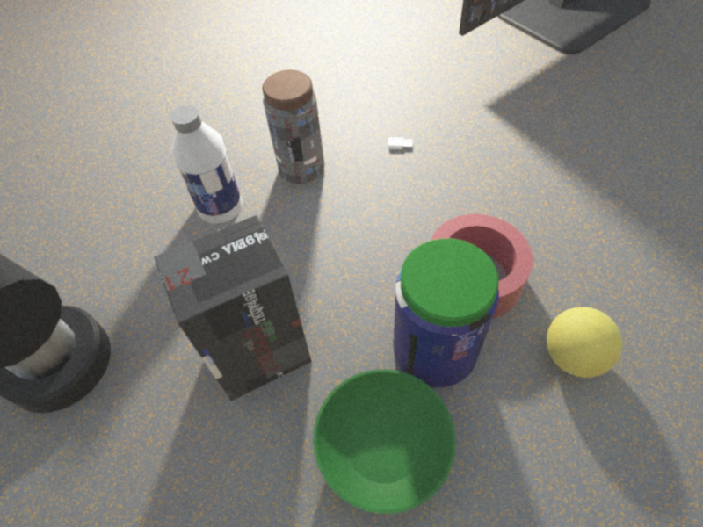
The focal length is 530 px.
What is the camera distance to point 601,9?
870 millimetres

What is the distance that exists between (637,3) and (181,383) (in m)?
0.914

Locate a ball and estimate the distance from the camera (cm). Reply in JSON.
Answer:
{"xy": [584, 342], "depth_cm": 48.6}

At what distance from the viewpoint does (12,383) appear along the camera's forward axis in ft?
1.707

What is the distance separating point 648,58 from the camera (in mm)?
809

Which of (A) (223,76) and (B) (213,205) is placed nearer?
(B) (213,205)

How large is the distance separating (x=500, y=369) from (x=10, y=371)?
0.483 metres

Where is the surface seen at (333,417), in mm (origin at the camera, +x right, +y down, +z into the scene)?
(-17, 147, 502)

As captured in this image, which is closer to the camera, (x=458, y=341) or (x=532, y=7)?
(x=458, y=341)

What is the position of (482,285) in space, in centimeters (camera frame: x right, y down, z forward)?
(10.7, 1.8, 43.1)

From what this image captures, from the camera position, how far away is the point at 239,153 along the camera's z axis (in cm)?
73.6

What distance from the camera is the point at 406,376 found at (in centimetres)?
50.5

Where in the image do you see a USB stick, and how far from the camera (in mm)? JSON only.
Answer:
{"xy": [399, 143], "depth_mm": 719}

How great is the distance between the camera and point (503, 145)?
0.720 m

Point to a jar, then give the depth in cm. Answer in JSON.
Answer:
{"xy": [443, 310], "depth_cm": 41.9}

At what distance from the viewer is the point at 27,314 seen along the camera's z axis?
1.468 feet

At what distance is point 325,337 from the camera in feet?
1.872

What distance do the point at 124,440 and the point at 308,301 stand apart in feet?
0.761

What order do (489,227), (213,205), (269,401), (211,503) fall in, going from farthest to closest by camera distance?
1. (213,205)
2. (489,227)
3. (269,401)
4. (211,503)

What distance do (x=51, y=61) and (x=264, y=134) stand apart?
424 mm
